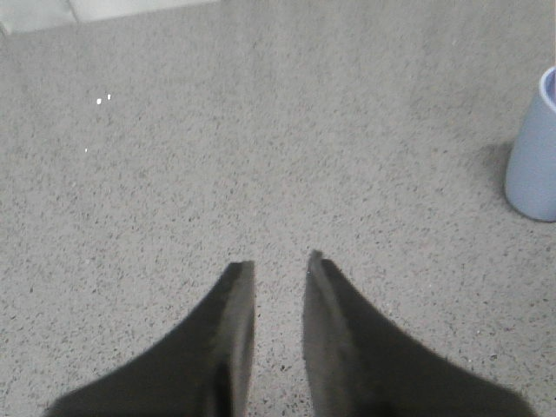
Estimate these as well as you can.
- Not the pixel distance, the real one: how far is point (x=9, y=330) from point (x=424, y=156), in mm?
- 362 mm
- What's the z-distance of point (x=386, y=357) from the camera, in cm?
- 7.0 cm
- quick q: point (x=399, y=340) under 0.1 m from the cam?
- yes
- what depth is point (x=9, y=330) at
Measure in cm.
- 30.4 cm
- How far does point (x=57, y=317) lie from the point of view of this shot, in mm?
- 309 mm
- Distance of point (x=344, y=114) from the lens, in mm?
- 439 mm
